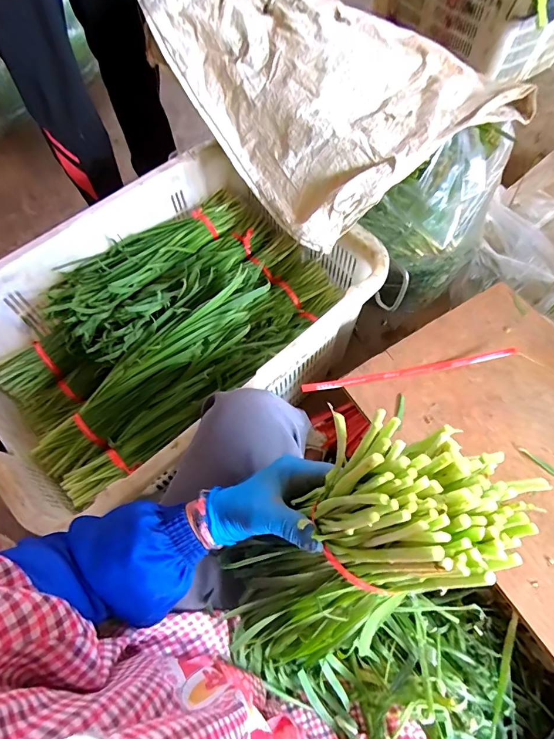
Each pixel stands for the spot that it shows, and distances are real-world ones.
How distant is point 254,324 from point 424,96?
43.7 centimetres

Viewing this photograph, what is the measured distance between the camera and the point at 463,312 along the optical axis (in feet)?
2.300

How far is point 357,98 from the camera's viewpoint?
2.101 ft

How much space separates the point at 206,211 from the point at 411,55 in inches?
17.11

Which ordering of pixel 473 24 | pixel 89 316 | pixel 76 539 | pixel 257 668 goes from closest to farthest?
pixel 76 539 < pixel 257 668 < pixel 89 316 < pixel 473 24

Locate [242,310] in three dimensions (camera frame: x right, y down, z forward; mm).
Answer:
(-59, -97, 691)

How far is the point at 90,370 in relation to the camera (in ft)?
2.488

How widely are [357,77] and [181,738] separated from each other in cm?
79.4

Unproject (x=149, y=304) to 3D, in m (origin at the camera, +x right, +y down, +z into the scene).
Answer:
(-0.219, -0.109, 0.706)

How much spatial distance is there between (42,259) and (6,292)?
8.4 cm

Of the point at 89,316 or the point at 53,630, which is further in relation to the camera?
the point at 89,316

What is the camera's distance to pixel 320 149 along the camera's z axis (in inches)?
26.16

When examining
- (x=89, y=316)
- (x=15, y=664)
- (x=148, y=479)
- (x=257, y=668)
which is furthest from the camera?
(x=89, y=316)

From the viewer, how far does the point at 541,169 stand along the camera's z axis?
104.0 centimetres

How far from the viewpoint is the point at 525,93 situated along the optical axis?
0.637 metres

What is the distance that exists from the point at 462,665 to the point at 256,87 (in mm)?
908

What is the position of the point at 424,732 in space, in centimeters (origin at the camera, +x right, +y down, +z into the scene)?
(17.1, 42.4, 43.7)

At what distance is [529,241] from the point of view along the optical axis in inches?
34.77

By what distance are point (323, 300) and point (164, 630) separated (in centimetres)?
60.5

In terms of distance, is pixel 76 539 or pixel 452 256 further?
pixel 452 256

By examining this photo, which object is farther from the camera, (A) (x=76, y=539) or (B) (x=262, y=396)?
(B) (x=262, y=396)

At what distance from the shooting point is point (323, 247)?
0.726 meters

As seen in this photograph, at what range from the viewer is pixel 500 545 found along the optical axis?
21.0cm
